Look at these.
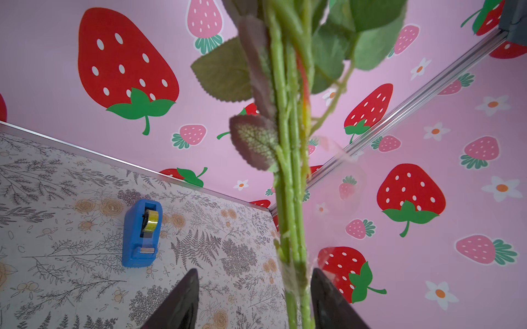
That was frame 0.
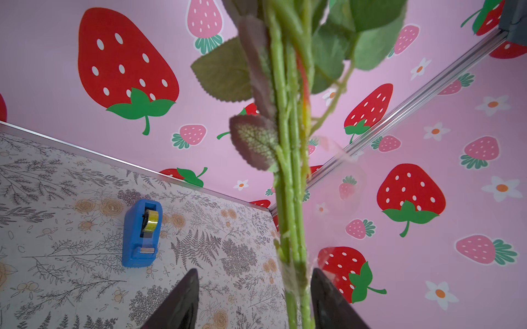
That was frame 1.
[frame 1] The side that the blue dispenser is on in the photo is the left.
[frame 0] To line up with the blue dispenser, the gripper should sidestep left.
